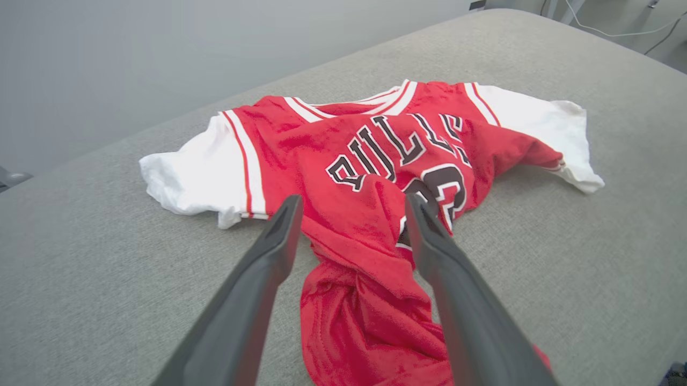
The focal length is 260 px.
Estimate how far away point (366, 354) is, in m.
0.151
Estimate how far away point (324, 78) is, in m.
0.387
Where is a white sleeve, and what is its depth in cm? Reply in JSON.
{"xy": [191, 176], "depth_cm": 23.6}
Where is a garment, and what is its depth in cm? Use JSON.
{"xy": [418, 140], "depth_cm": 21.4}
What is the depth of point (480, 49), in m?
0.416
